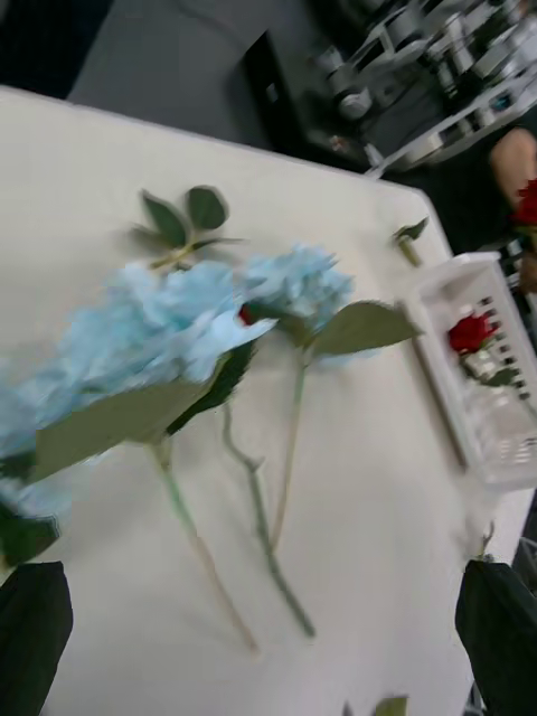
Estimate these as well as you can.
Prompt: What's the z-distance of point <340, 530> from the camera?
Response: 44.7 cm.

Prompt: How far does the camera sit from point <54, 199>?
Response: 32.9 cm.

Prompt: Looking at this photo, what's the depth of point <459, 582>?
Response: 59.1 cm.

Prompt: Determine whether point <341, 401> is located at a distance greater than 68 cm from the camera. (yes/no)
Response: No.

